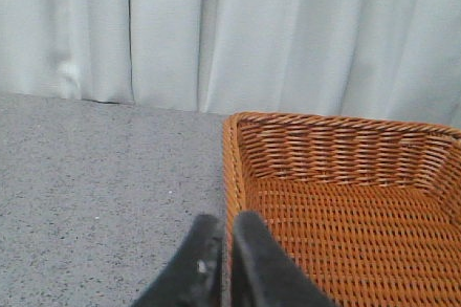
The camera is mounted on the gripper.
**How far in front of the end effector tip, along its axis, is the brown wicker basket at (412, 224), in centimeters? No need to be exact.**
Roughly 28cm ahead of the tips.

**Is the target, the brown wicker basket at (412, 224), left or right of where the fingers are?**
Should be right.

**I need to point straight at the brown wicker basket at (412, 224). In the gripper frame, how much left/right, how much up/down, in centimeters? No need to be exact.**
Move 16cm to the right and 16cm down.

